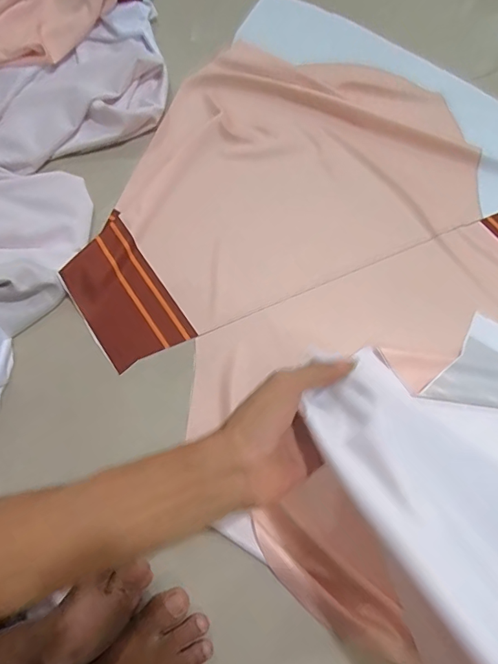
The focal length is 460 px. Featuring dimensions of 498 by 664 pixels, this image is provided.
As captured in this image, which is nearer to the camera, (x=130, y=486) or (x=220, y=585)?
(x=130, y=486)

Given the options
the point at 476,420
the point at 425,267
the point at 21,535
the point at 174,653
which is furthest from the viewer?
the point at 425,267

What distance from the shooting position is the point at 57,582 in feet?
0.880

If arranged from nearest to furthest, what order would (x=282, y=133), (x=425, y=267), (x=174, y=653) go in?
(x=174, y=653) → (x=425, y=267) → (x=282, y=133)

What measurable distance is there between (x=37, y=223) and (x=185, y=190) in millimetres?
179

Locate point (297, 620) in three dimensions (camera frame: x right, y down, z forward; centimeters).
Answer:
(4.5, 26.5, 42.0)

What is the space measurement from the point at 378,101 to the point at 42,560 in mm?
648

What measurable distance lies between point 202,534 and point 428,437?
0.242 metres

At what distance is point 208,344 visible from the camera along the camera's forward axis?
0.508 metres

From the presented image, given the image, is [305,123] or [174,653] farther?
[305,123]

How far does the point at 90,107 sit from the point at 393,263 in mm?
433

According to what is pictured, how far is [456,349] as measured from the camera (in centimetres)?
50.0

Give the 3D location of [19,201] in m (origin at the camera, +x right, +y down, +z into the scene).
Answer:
(-0.279, -0.158, 0.554)

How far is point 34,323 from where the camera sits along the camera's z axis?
517 mm

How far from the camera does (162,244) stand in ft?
1.793

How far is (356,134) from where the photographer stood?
61.1 cm

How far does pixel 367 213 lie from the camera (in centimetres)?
57.1

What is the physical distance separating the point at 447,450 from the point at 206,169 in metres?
0.424

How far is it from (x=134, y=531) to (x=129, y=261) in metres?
0.343

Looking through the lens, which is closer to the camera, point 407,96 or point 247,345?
point 247,345

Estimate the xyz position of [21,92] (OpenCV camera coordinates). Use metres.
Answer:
(-0.311, -0.326, 0.622)

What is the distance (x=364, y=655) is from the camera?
1.335 ft

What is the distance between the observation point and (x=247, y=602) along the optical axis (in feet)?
1.407
